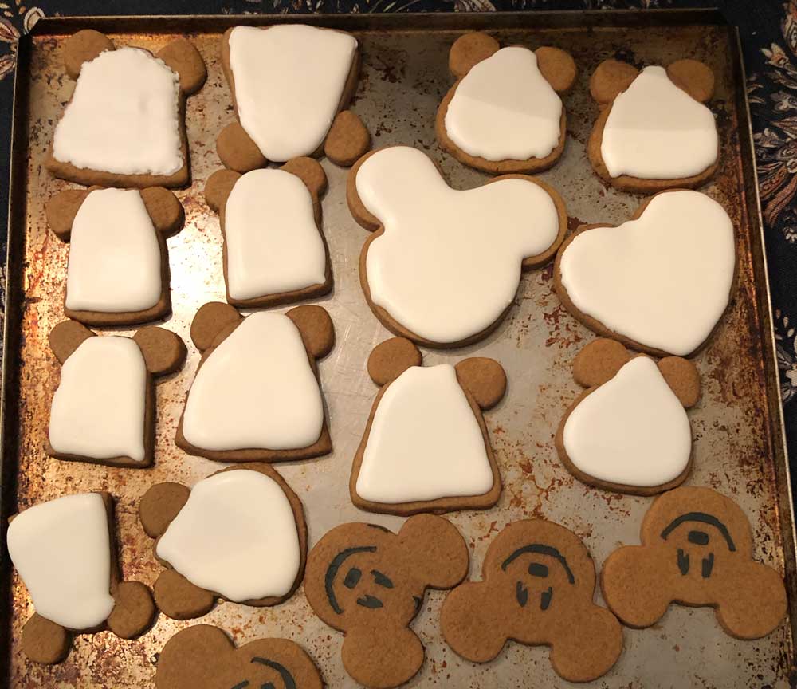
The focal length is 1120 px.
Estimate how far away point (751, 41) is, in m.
0.608
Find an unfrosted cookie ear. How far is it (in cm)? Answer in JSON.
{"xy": [392, 360], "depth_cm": 54.7}
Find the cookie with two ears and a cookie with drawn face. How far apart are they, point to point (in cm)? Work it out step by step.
Cookie with two ears: at (114, 134), depth ≈ 57.8 cm
Cookie with drawn face: at (695, 566), depth ≈ 52.9 cm
Difference across the image ≈ 35.6 cm
Depth difference = 57.8 − 52.9 = 4.9 cm
Total distance = √(difference across the image² + depth difference²) = √(35.6² + 4.9²) = 35.9 cm
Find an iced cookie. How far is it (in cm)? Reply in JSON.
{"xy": [447, 245], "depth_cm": 55.5}
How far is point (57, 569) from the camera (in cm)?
52.8
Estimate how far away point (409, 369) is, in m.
0.545
